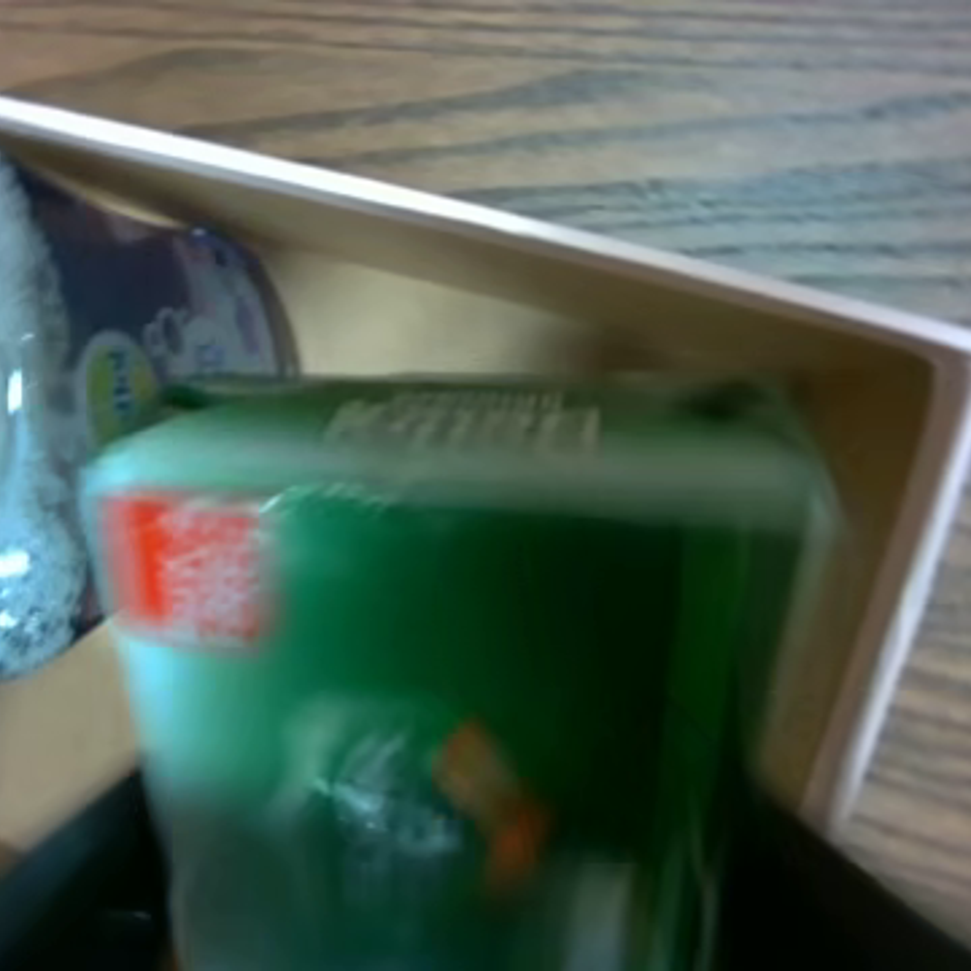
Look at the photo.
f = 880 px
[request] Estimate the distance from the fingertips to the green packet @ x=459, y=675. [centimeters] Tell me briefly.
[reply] The green packet @ x=459, y=675 sits 4.0 cm from the gripper's fingertips.
